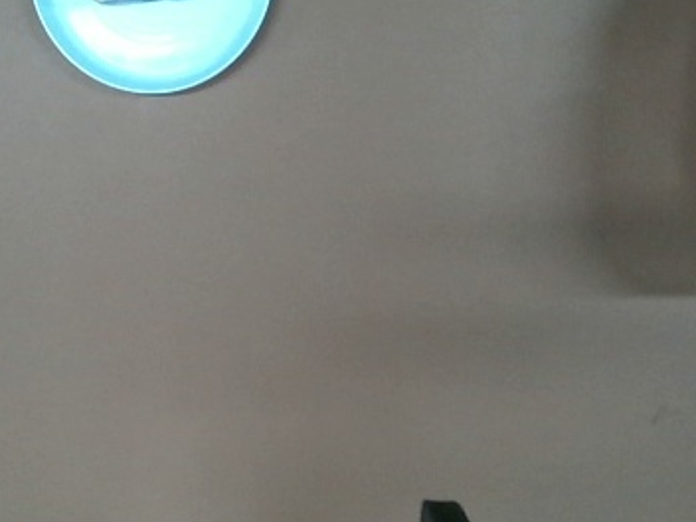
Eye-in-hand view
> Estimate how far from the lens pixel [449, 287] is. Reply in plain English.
Relative to the camera, pixel [449, 287] sits at a depth of 0.641 m.
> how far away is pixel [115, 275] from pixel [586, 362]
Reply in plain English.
The 3D distance between pixel [586, 362] and pixel [115, 275] comes to 0.395 m.
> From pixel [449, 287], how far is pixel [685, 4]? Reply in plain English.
Pixel [449, 287] and pixel [685, 4] are 0.278 m apart.
